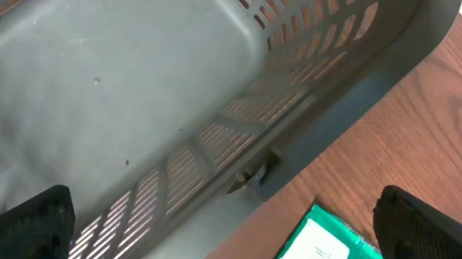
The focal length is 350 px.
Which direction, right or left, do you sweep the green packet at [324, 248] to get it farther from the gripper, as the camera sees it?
right
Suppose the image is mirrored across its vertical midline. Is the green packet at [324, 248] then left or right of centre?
left
